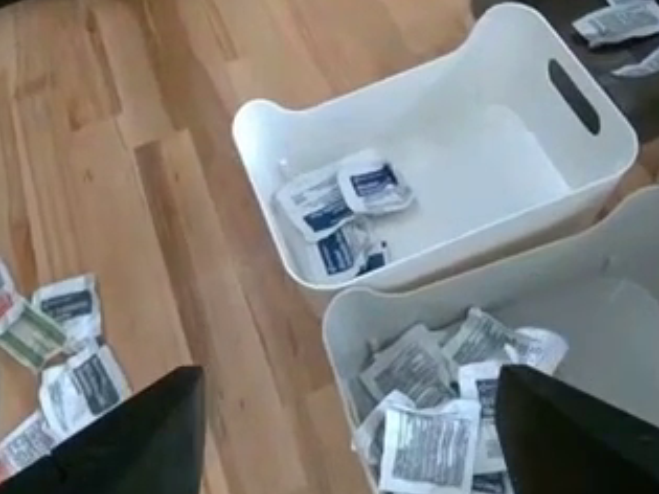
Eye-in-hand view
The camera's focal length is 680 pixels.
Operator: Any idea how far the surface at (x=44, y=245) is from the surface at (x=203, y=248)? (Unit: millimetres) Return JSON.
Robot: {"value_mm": 119}
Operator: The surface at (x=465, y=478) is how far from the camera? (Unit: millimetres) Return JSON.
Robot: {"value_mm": 335}
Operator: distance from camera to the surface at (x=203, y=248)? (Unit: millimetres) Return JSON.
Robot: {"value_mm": 453}
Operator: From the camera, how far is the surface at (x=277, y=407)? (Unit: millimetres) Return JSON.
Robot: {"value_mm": 392}
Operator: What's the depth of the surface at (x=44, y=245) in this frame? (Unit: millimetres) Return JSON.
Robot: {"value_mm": 470}
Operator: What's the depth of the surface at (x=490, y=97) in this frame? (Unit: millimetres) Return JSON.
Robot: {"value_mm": 466}
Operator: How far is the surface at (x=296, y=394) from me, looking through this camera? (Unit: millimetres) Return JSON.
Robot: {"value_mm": 395}
